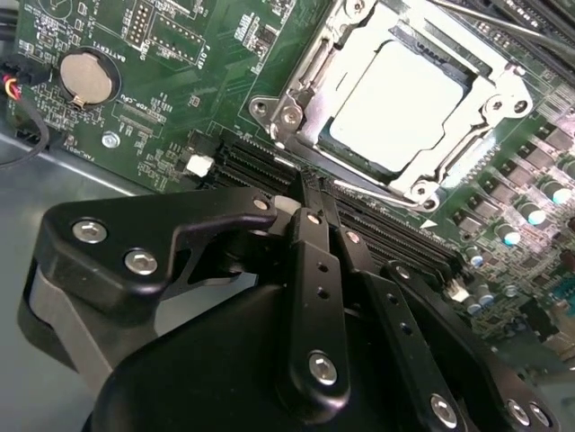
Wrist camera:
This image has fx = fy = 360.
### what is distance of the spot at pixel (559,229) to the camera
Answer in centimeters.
18.2 centimeters

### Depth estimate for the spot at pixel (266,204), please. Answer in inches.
4.5 inches

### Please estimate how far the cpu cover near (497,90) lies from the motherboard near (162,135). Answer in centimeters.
14.2 centimeters

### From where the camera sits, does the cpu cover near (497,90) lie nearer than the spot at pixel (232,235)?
no

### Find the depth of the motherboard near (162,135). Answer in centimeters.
15.9 centimeters

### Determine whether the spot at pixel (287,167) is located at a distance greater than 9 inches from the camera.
no

